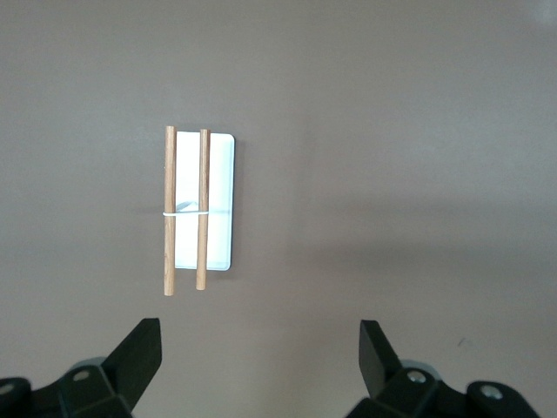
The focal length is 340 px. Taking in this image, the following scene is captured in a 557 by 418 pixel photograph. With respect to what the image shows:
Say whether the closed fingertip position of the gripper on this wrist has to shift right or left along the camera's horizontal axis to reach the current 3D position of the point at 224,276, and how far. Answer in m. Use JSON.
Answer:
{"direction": "left", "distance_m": 0.093}

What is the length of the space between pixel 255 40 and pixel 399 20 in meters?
0.249

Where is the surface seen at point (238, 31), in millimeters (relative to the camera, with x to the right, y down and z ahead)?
(-72, -307, 569)

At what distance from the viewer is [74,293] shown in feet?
2.029

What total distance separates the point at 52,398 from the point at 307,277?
0.539 m

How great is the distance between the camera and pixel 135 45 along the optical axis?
568mm

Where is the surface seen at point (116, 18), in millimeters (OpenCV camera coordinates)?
(-278, -327, 563)

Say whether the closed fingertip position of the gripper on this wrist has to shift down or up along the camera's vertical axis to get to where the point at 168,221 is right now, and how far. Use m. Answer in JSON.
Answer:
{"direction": "up", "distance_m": 0.050}

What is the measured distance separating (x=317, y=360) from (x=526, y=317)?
41.0 cm

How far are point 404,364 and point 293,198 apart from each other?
0.387 m

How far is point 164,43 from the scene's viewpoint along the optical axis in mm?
569

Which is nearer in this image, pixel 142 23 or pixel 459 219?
pixel 142 23

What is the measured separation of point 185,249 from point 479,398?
1.818 ft

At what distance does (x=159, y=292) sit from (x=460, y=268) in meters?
0.562

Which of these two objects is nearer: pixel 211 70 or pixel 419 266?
pixel 211 70

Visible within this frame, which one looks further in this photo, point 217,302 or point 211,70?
point 217,302

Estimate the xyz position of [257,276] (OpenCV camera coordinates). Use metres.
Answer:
(-0.044, 0.117, 0.621)

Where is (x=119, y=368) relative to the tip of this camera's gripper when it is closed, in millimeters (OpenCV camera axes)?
(-45, -9, -50)

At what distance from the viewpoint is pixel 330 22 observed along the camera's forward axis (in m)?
0.570

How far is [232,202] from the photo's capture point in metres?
0.603

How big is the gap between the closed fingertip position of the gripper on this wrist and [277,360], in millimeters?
526

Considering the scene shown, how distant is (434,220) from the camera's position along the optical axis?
0.615 meters

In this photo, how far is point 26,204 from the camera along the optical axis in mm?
597

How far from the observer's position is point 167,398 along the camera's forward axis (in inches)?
25.48

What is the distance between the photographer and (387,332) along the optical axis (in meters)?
0.640
